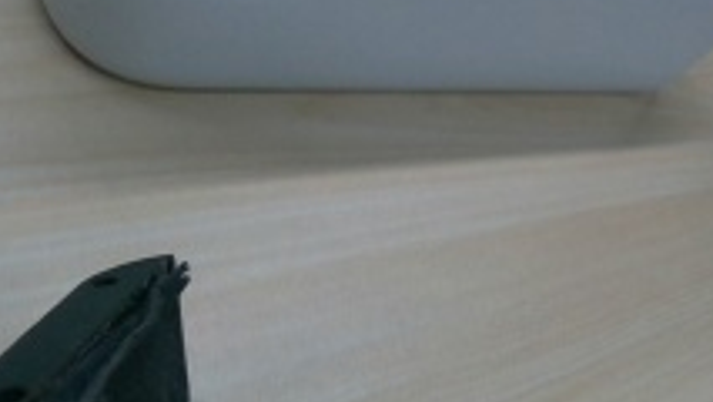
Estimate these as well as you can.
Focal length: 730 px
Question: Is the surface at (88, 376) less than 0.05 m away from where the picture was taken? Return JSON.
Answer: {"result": false}

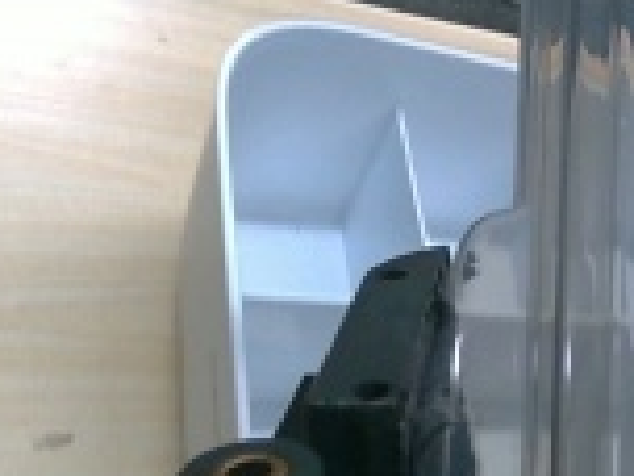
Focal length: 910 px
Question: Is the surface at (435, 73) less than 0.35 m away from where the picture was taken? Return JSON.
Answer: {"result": true}

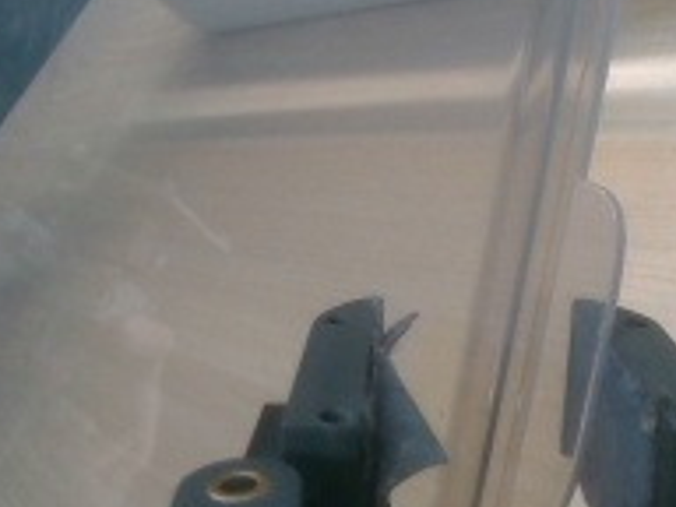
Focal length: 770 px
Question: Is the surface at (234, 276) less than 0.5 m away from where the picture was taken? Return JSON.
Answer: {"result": true}

